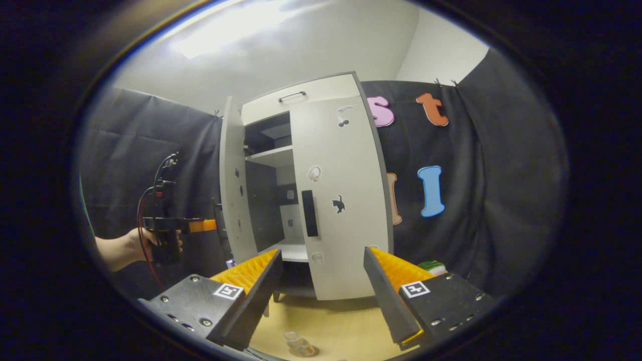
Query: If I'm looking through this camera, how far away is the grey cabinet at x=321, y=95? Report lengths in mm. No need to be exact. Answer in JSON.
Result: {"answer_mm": 512}
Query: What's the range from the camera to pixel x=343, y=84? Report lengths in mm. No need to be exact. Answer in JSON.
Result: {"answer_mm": 493}
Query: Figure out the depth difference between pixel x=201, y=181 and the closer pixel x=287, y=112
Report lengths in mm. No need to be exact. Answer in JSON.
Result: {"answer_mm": 240}
